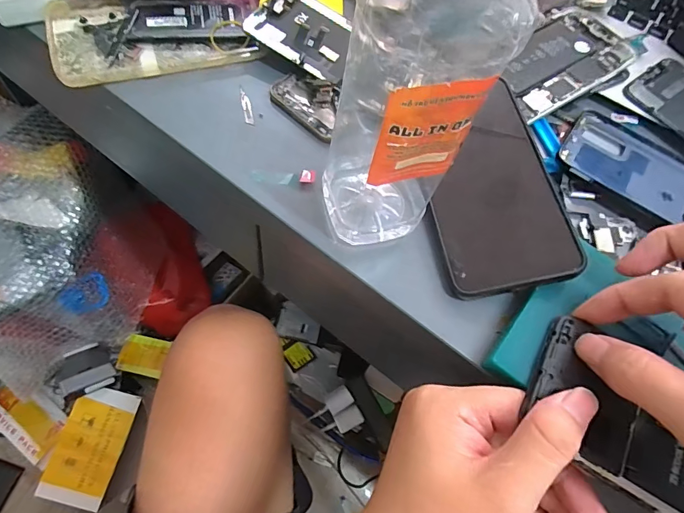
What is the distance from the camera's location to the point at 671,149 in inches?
13.07

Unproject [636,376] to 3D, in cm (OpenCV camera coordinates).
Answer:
(12.7, 5.2, 18.7)

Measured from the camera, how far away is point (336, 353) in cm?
71.9

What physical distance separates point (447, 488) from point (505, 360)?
0.245 ft

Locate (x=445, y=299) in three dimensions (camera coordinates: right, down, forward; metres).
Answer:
(0.065, 0.027, 0.263)

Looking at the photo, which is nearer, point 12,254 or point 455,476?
point 455,476

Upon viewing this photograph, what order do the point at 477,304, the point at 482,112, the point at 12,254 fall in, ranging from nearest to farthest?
the point at 477,304 < the point at 482,112 < the point at 12,254

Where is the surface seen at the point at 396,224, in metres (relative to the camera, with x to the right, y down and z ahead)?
(0.035, -0.021, 0.272)

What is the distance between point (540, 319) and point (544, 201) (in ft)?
0.243

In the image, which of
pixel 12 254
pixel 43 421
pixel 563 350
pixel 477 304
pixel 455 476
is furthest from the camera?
pixel 43 421

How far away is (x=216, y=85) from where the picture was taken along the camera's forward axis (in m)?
0.311

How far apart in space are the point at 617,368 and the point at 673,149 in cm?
22.8

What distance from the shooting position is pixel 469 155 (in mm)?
286

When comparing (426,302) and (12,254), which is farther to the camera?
(12,254)

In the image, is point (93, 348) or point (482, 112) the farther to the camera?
point (93, 348)

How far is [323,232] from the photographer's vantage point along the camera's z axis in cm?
27.0

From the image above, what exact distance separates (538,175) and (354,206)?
119mm

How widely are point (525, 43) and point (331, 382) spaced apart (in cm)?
55.6

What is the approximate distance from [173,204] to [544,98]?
636 mm

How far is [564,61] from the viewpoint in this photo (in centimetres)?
34.5

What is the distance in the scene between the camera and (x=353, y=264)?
0.860 feet

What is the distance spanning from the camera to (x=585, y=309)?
236 millimetres

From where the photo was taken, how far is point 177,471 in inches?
13.38
